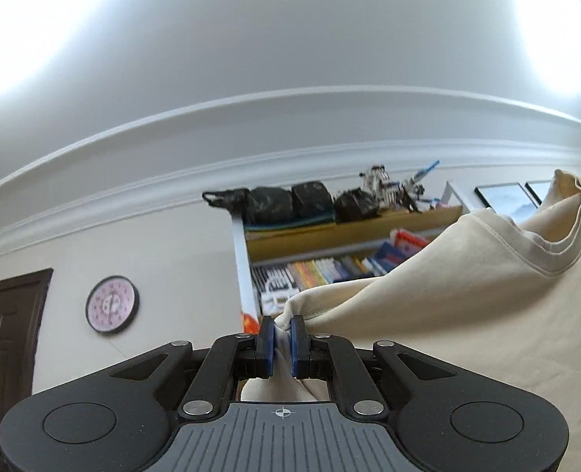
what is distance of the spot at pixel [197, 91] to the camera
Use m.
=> 1.20
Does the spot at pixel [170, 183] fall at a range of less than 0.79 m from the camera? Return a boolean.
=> False
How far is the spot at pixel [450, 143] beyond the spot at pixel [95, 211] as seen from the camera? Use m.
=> 0.28
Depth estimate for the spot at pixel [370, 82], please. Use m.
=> 1.33
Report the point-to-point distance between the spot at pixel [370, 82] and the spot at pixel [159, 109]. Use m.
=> 1.07
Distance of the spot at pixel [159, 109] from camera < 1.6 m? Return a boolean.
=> True
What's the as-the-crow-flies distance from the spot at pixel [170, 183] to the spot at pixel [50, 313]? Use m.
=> 0.95
